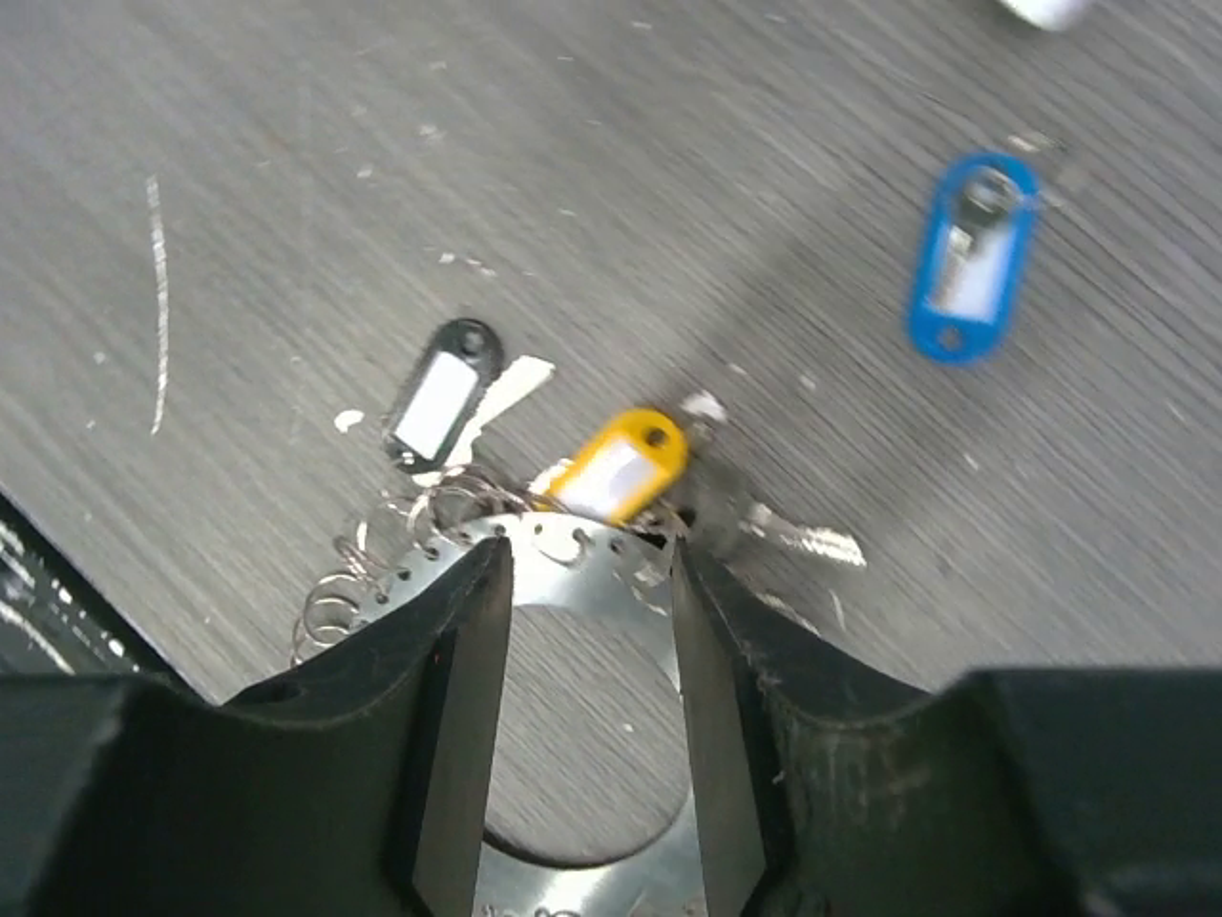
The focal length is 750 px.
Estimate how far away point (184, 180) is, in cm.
22.5
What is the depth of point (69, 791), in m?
0.032
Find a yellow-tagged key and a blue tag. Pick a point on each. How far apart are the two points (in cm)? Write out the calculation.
Yellow-tagged key: at (634, 459), depth: about 19.9 cm
Blue tag: at (957, 319), depth: about 18.0 cm
Offset in the image plane: about 8.4 cm
Depth offset = 19.9 - 18.0 = 1.9 cm
Total distance = sqrt(offset in the image plane^2 + depth offset^2) = sqrt(8.4^2 + 1.9^2) = 8.6 cm
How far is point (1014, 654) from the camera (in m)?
0.190
